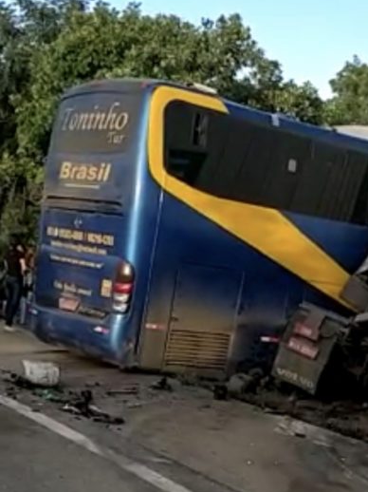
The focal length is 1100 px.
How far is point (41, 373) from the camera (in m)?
10.234
